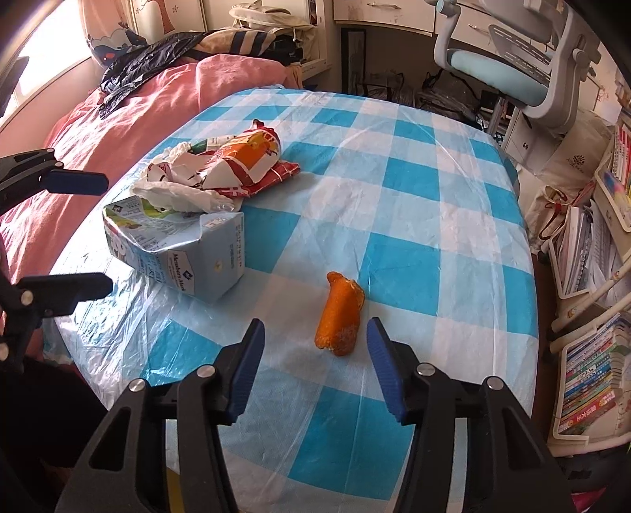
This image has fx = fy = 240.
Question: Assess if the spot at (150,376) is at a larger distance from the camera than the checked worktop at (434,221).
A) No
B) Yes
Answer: A) No

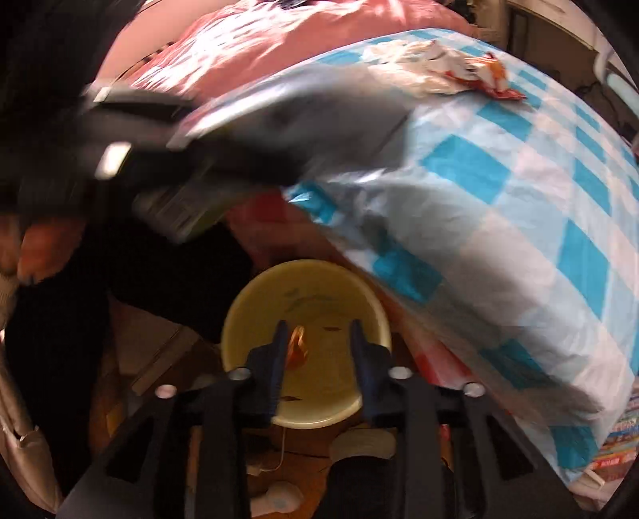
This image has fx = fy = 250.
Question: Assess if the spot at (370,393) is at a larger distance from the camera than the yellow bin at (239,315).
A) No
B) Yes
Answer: A) No

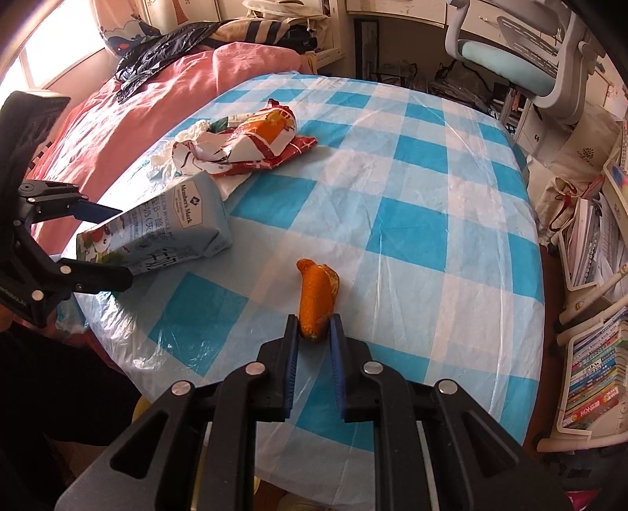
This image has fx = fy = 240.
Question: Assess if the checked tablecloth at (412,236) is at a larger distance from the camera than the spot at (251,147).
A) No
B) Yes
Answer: A) No

